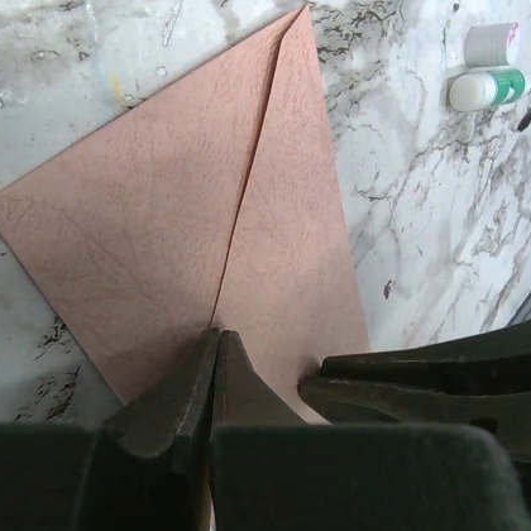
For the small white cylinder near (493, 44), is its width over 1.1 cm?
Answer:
yes
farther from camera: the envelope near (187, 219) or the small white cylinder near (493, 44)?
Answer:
small white cylinder
